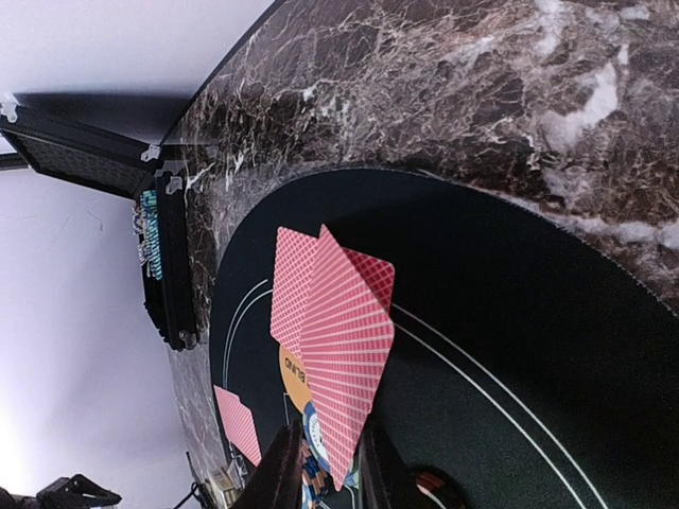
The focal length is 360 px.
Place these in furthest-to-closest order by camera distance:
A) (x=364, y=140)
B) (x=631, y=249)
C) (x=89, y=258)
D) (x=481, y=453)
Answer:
1. (x=89, y=258)
2. (x=364, y=140)
3. (x=481, y=453)
4. (x=631, y=249)

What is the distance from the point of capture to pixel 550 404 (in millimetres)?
78

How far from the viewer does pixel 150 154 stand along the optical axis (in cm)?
36.7

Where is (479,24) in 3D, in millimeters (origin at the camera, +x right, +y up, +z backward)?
(43, 67, -85)

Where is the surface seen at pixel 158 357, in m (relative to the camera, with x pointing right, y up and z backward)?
(-0.387, -0.232, -0.738)

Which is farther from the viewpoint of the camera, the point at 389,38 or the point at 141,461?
the point at 141,461

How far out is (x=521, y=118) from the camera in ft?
0.266

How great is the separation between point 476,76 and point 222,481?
0.499 metres

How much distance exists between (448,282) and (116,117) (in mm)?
499

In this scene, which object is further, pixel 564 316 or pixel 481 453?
pixel 481 453

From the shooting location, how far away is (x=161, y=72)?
0.309 m

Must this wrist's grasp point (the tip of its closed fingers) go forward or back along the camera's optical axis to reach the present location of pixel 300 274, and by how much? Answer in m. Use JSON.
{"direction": "forward", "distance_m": 0.081}

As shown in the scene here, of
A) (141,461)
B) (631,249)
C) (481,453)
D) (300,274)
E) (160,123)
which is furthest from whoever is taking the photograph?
(141,461)

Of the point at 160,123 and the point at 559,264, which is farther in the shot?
the point at 160,123

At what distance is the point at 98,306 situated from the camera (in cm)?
65.8

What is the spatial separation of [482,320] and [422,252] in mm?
29

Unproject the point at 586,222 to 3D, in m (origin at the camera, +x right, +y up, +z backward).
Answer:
(0.060, 0.008, -0.070)

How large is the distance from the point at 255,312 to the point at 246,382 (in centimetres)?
7.1

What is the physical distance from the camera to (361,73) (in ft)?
0.427

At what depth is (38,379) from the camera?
0.576m

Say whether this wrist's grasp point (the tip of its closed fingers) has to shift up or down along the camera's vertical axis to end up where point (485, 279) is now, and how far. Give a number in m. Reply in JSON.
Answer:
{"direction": "up", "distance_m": 0.045}

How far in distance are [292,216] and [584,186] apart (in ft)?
0.445

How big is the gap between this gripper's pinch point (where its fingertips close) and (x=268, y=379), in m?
0.146

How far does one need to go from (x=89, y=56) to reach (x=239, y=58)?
151 mm

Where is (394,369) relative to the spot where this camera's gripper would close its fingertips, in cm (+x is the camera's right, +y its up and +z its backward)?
(2.3, 1.0, -3.5)

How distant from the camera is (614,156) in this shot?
62mm

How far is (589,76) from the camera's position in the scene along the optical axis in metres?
0.063
